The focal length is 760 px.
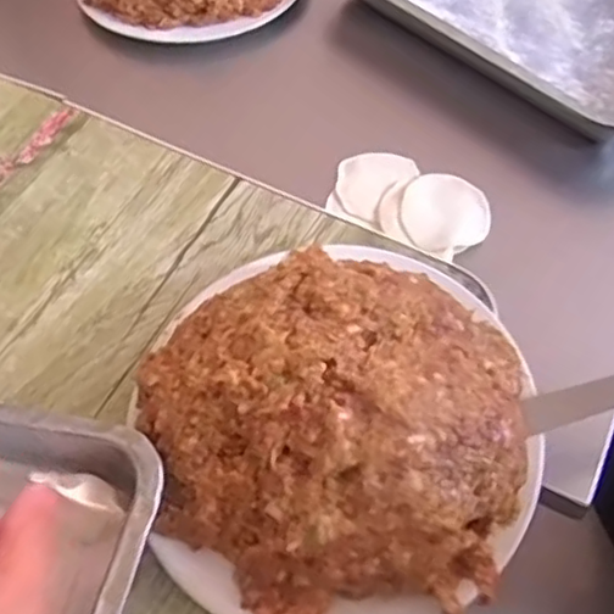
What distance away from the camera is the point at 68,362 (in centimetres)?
47.5

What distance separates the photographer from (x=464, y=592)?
38.3 cm

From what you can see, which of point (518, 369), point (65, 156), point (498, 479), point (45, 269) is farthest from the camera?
point (65, 156)

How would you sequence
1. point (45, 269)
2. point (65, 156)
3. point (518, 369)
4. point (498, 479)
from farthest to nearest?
point (65, 156) → point (45, 269) → point (518, 369) → point (498, 479)

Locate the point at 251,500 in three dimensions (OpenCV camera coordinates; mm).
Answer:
(-26, 90, 380)

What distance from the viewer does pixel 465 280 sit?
0.484 meters

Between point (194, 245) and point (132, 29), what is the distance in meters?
0.266

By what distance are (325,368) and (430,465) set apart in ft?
0.217

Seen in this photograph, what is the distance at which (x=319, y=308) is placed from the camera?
0.395 metres

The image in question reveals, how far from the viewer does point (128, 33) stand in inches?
26.05

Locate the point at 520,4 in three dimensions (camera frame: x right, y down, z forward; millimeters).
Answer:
(204, -289, 689)

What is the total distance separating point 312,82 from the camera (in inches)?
27.04

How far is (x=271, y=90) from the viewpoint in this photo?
2.242ft

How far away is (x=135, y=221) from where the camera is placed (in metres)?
0.529

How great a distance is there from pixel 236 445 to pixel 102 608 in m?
0.088

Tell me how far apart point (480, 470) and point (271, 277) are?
15.2 centimetres

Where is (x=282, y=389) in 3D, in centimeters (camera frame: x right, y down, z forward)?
(-1.2, 3.8, 37.3)

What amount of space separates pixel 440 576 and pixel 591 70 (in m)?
0.459

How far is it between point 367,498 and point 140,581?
0.131m

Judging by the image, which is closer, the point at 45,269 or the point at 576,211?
the point at 45,269

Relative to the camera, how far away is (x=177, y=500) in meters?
0.396

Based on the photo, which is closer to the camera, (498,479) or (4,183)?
(498,479)

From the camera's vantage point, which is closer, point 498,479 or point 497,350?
point 498,479
